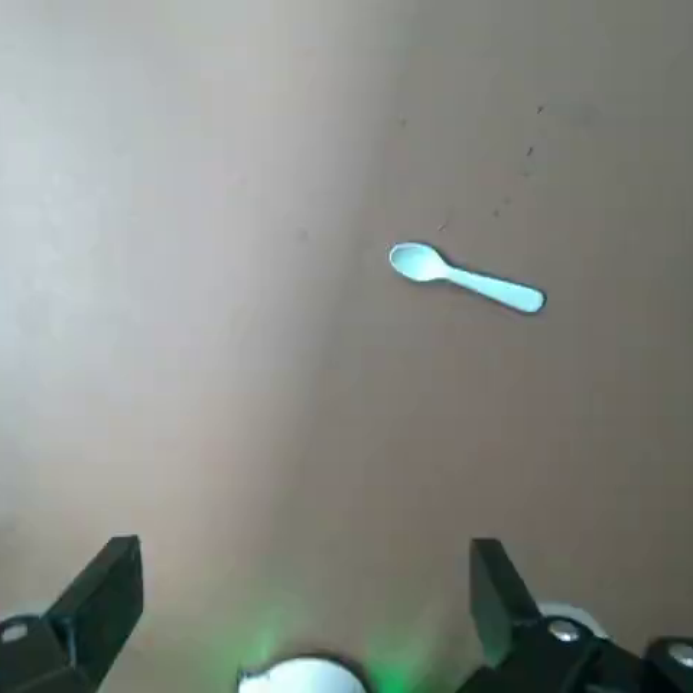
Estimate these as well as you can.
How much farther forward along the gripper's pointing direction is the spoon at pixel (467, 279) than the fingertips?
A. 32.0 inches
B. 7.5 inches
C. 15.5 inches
C.

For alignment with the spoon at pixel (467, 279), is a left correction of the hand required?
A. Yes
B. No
B.

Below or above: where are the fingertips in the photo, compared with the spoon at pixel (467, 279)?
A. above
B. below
B.

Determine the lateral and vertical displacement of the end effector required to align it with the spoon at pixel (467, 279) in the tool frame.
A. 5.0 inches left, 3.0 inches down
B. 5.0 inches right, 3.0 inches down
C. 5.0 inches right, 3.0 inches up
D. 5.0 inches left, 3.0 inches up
C.

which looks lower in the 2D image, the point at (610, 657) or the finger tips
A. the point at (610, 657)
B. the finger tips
A.

